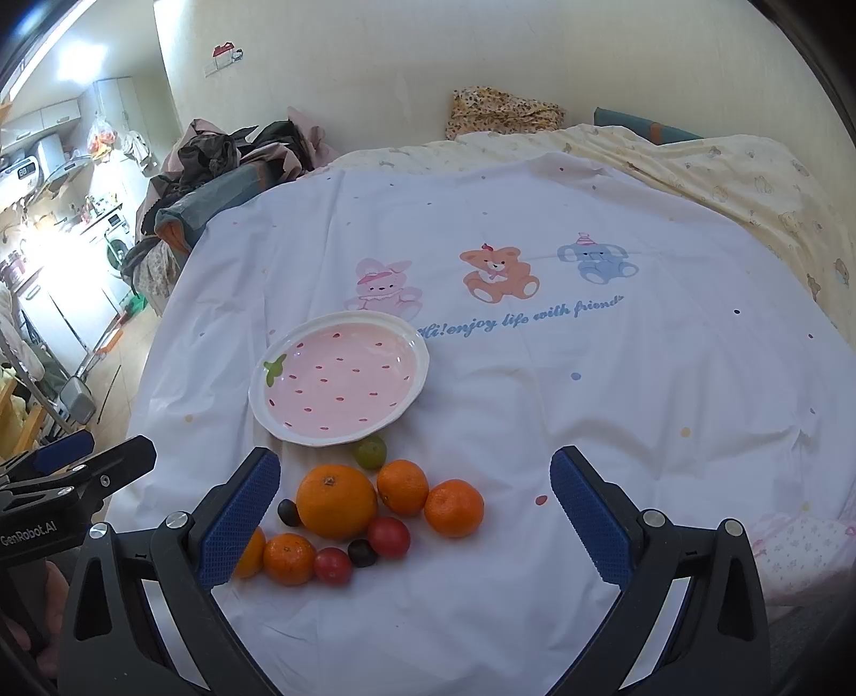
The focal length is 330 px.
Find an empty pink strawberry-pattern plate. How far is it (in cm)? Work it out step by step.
Position in the image: (418, 343)
Endpoints: (251, 408), (427, 349)
Size in pixels = sqrt((427 - 251)^2 + (408 - 349)^2) = 186 px
Real size: about 19.6 cm
Depth = focal length * real size / size in pixels = 330 * 19.6 / 186 = 34.8 cm
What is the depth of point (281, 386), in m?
0.35
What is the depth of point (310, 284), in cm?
49.1
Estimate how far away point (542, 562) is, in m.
0.18
